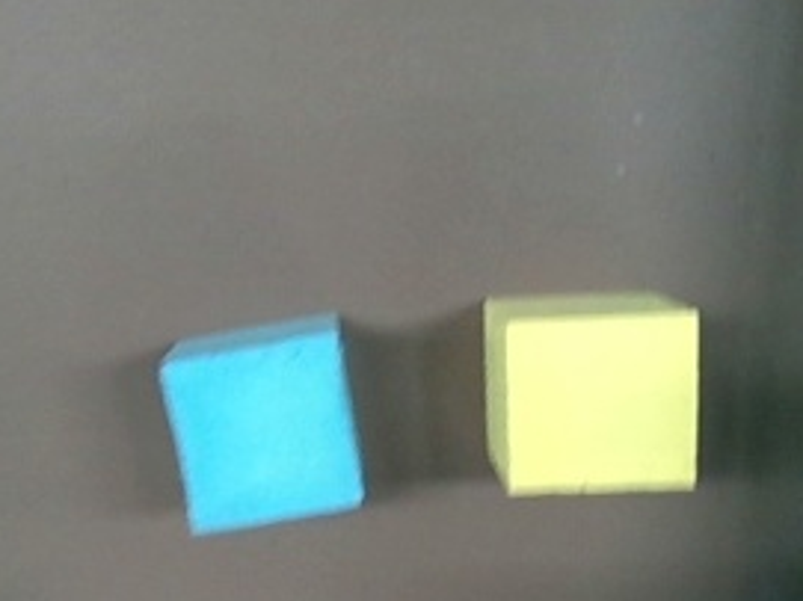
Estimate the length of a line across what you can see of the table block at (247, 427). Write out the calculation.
Physical size ~ 6.1 cm
Edge pixels: (177, 440), (355, 408)
Apparent size = sqrt((355 - 177)**2 + (440 - 408)**2) = 181 px
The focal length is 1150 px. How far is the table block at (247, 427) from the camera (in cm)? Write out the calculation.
Distance from the camera = focal length * physical size / apparent size = 1150 * 6.1 / 181 = 38.8 cm
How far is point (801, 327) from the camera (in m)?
0.436
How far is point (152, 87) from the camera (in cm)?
42.0
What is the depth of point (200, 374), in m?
0.387
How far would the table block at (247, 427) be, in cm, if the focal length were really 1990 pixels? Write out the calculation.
Distance from the camera = focal length * physical size / apparent size = 1990 * 6.1 / 181 = 67.1 cm
